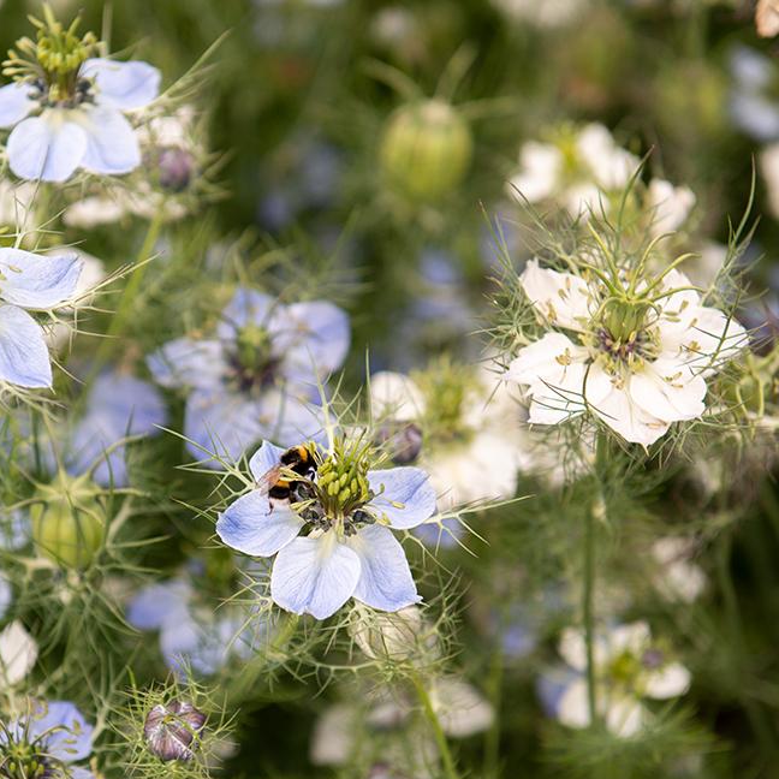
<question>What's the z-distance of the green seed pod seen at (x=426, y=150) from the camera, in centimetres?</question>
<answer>about 46.4 cm</answer>
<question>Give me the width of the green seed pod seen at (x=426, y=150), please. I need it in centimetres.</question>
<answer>about 2.2 cm</answer>
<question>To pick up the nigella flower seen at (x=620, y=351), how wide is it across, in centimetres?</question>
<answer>about 3.8 cm</answer>
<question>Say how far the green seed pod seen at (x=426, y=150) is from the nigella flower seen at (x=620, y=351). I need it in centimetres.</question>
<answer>about 15.1 cm</answer>
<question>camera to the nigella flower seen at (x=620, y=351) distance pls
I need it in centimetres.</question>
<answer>about 32.7 cm</answer>
